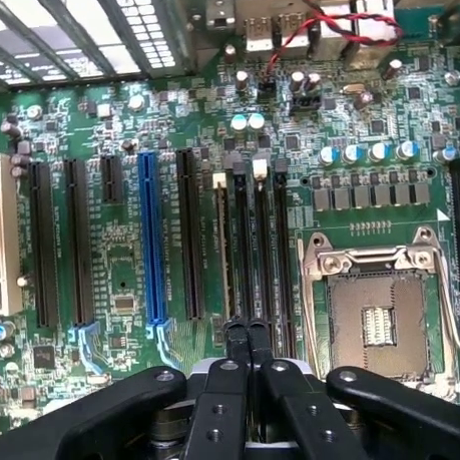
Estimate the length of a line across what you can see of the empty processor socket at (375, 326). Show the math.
Physical size ~ 4.8 cm
Edge pixels: (330, 328), (423, 324)
Size in the image = sqrt((423 - 330)**2 + (328 - 324)**2) = 93 px
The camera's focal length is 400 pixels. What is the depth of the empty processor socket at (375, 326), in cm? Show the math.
Depth = focal length * physical size / size in the image = 400 * 4.8 / 93 = 20.6 cm
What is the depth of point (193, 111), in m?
0.22
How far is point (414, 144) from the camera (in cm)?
20.0
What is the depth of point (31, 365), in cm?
21.9
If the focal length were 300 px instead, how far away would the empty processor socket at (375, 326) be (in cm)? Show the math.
Depth = focal length * physical size / size in the image = 300 * 4.8 / 93 = 15.5 cm
